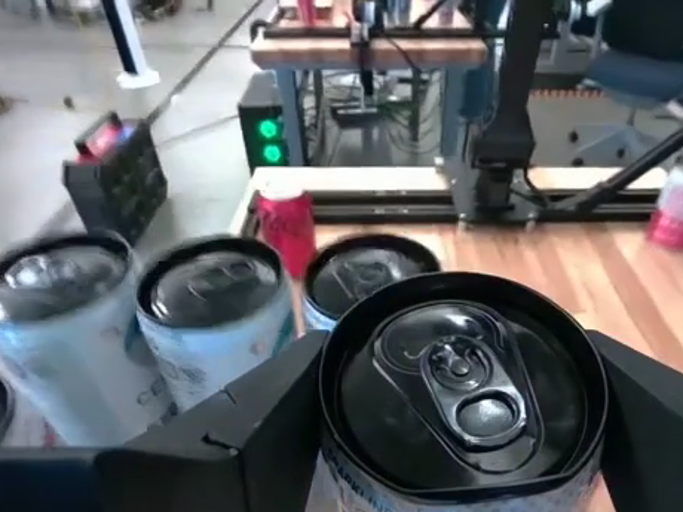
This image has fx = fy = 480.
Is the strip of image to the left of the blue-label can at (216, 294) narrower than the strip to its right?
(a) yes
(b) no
a
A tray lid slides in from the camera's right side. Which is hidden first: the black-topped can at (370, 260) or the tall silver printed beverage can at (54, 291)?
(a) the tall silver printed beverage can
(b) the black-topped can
b
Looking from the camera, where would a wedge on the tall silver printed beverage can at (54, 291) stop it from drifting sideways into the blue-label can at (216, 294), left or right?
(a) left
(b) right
b
